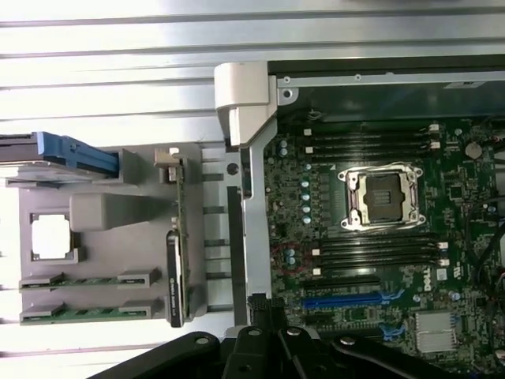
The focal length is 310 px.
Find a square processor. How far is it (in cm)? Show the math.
Position in the image: (383, 200)
Endpoints: (348, 199), (417, 195)
Apparent span = sqrt((417 - 348)**2 + (199 - 195)**2) = 69 px
Actual span ~ 8.3 cm
Depth = focal length * actual span / apparent span = 310 * 8.3 / 69 = 37.3 cm
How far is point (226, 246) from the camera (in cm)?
38.0
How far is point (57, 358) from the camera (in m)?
0.369
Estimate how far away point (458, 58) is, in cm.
21.8
